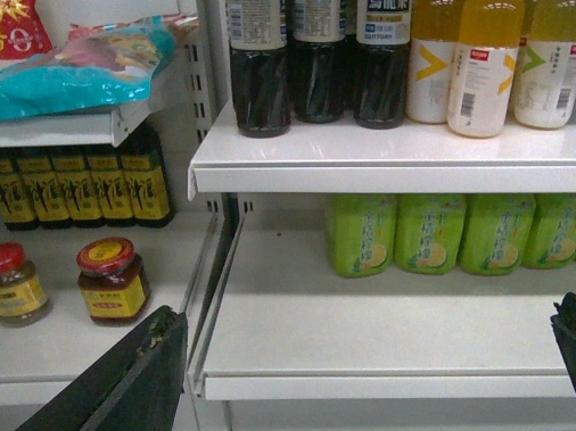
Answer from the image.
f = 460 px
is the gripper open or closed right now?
it's open, with its fingers far apart.
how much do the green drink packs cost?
can't tell from the photo.
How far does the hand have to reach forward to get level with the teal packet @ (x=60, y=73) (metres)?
0.361 m
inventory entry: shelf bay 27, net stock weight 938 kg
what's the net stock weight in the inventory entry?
the net stock weight is listed as 938 kg.
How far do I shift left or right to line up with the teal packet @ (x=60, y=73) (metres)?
Left 0.254 m
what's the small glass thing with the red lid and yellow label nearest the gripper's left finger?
it's a jar with dark contents.
